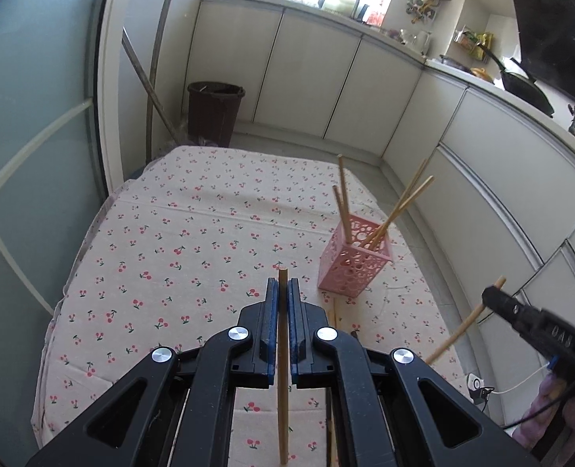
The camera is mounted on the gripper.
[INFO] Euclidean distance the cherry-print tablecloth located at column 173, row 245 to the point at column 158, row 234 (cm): 3.4
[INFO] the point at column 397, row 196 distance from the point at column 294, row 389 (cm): 126.8
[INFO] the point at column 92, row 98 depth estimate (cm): 24.8
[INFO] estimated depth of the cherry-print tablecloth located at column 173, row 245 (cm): 34.7
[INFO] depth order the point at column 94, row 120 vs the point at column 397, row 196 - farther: point at column 397, row 196
